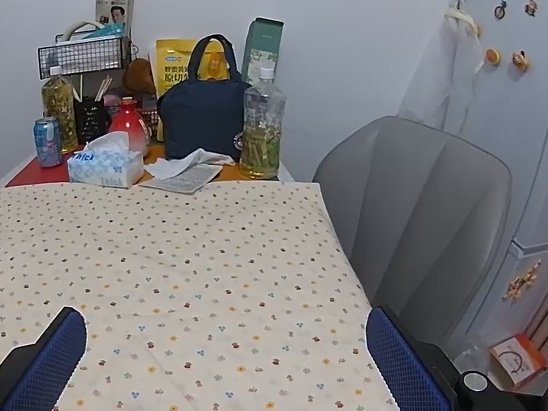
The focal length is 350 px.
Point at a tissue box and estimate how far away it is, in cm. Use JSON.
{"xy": [95, 168], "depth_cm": 65.9}
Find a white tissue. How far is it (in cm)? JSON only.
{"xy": [165, 168], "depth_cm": 77.1}
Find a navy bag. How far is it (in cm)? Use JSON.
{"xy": [200, 113], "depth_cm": 76.6}
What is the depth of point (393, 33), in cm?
100.4
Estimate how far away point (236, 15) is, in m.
0.96
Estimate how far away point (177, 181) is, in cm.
71.3
